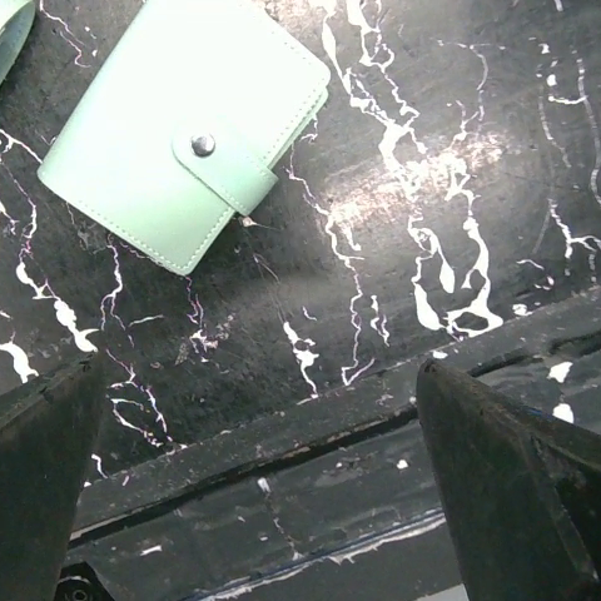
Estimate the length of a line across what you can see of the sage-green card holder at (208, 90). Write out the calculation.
Actual size ≈ 8.1 cm
Edges: (103, 65), (276, 180)
Size in the image = √((276 - 103)² + (180 - 65)²) = 208 px
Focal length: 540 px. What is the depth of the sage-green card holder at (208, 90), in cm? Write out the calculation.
Distance = focal length · actual size / size in the image = 540 · 8.1 / 208 = 21.0 cm
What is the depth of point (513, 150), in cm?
24.3
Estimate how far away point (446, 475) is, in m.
0.125
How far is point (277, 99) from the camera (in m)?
0.212
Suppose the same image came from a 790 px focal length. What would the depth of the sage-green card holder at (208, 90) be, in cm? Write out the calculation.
Distance = focal length · actual size / size in the image = 790 · 8.1 / 208 = 30.8 cm
